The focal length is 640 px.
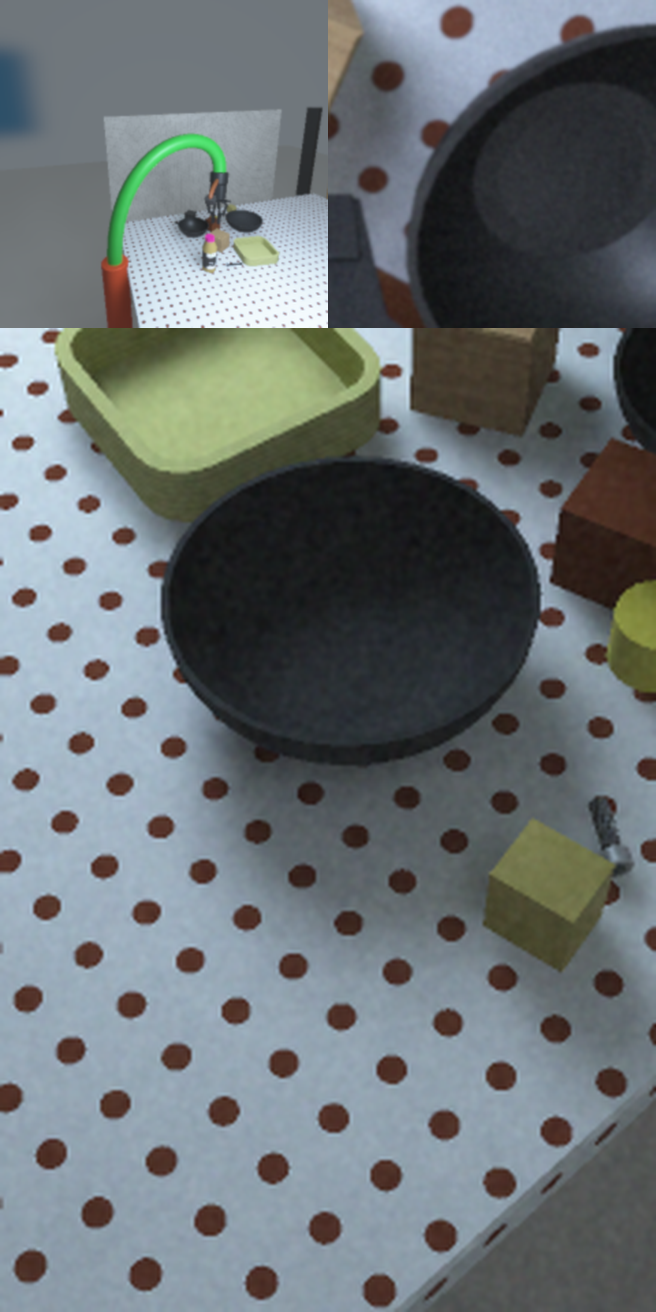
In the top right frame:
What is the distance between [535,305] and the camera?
0.24m

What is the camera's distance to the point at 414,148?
0.22 meters

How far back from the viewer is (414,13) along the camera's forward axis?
202mm

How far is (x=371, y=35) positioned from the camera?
0.659 ft
